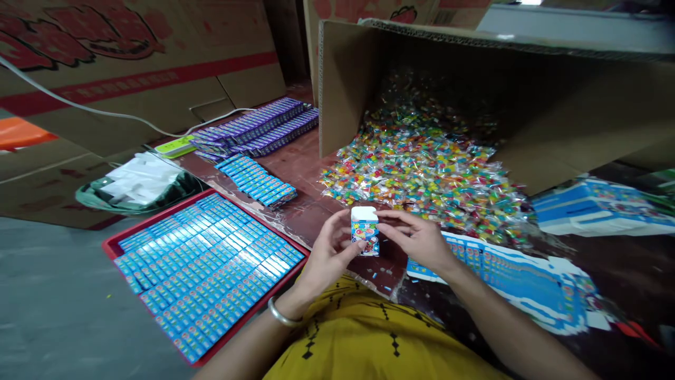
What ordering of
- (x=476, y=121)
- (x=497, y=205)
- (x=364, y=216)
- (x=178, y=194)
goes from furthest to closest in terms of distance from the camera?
(x=178, y=194) > (x=476, y=121) > (x=497, y=205) > (x=364, y=216)

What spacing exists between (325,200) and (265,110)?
1.516 feet

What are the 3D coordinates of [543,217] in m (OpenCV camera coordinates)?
(0.529, 0.100, 0.433)

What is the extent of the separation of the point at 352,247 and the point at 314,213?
6.91 inches

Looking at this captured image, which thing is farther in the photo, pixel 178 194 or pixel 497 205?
pixel 178 194

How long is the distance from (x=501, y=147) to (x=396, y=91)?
0.403m

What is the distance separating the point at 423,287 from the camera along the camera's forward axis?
32.2cm

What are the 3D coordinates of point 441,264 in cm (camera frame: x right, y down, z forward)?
(13.7, 13.7, 22.7)

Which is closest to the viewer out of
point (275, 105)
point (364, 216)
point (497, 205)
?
point (364, 216)

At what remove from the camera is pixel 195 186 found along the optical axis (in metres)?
0.887

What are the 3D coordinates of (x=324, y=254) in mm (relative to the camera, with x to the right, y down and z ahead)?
(-26, 131, 248)

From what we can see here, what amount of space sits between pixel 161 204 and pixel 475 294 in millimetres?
1152

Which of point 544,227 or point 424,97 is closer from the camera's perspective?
point 544,227

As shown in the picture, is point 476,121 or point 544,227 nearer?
point 544,227

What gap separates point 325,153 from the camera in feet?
1.540

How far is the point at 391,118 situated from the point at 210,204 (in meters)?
0.827

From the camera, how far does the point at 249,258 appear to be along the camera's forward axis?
50.8 cm

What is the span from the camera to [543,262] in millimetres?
345

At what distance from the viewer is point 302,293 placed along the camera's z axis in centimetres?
22.9

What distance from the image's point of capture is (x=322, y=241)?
0.264 metres

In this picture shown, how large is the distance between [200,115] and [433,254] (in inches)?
35.43

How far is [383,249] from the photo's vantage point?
0.356 metres

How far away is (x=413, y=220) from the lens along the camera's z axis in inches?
9.87
